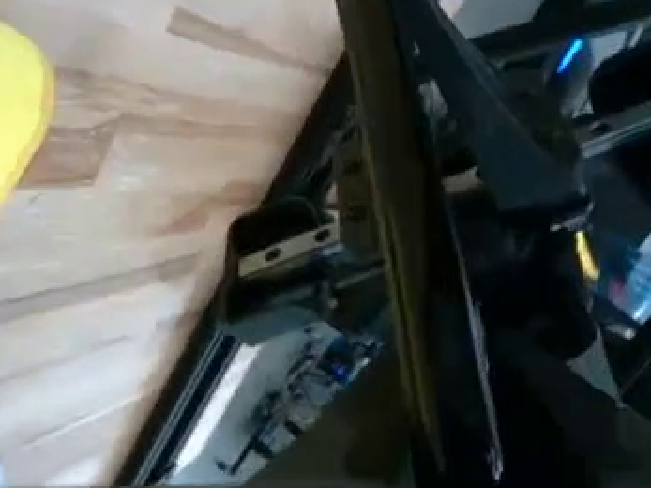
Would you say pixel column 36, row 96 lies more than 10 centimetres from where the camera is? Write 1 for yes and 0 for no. 1
